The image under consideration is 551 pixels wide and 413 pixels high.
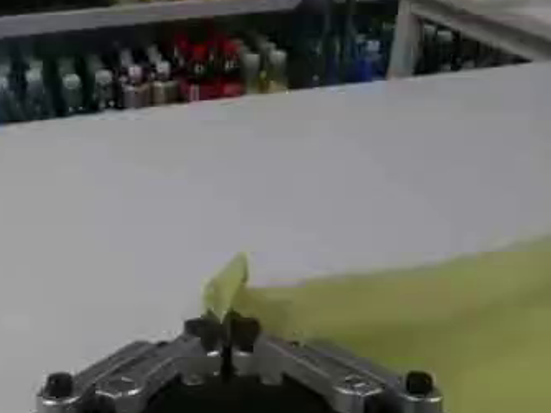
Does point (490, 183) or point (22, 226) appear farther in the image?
point (490, 183)

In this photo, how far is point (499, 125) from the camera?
524 millimetres

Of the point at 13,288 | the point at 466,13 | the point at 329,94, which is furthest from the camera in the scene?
the point at 466,13

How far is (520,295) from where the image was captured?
328mm

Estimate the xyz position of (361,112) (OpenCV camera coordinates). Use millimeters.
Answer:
(78, -90, 533)

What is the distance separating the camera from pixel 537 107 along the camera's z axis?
56.5 centimetres

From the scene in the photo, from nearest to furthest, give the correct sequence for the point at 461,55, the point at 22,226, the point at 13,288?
the point at 13,288
the point at 22,226
the point at 461,55

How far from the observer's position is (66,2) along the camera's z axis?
1.07 metres

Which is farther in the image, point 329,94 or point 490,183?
point 329,94

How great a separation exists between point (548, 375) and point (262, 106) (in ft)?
1.11

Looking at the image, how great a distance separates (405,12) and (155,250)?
1.03 meters

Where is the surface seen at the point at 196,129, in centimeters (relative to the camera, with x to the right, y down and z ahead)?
(-7.3, -7.0, 48.5)

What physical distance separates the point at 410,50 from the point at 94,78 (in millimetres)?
707

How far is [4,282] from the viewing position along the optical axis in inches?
11.96

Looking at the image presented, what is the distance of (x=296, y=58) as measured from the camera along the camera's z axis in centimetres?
136.2

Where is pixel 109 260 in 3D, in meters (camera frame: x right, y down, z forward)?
(-0.104, 0.034, 0.329)

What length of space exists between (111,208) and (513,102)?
0.41 metres

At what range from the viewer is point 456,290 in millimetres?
328

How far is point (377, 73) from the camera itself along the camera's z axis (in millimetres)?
1447

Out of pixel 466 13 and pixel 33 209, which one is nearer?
pixel 33 209

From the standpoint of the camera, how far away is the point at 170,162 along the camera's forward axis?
435 mm

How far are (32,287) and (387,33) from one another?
133.4cm

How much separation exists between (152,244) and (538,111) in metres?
0.41
